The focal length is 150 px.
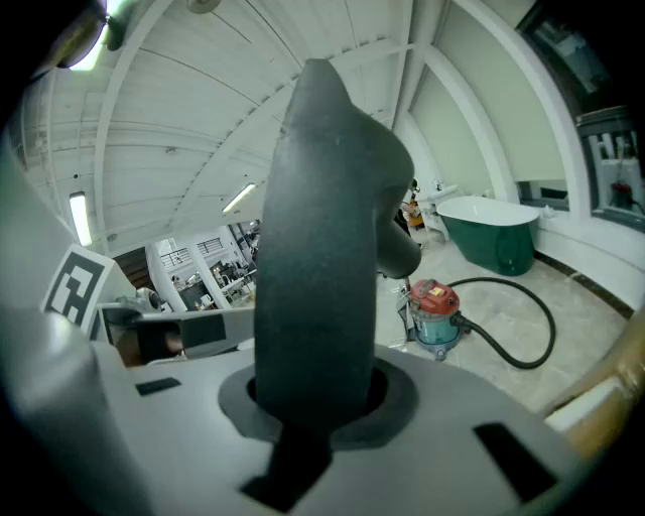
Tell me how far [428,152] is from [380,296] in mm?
2919

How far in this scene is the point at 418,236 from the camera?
9.533ft

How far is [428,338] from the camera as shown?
0.76 meters

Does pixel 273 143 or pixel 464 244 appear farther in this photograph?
pixel 273 143

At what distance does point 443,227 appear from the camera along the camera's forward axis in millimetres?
2064

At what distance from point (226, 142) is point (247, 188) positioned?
4.298 feet

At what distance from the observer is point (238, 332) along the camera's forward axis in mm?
104

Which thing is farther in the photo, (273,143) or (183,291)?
(183,291)

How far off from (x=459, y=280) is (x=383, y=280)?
957 millimetres

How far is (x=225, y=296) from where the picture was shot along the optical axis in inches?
151.07

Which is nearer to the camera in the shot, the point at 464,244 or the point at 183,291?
the point at 464,244

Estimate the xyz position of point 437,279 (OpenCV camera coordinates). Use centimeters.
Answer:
(125.2, 22.2, 142.4)

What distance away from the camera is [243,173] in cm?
280.1

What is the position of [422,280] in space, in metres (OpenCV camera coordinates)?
(0.655, 0.140, 0.892)

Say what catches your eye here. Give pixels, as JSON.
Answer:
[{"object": "tall black plastic nozzle", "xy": [324, 241]}]

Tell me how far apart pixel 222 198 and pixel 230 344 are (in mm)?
4280

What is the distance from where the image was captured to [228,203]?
10.558 feet

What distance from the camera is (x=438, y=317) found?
26.51 inches
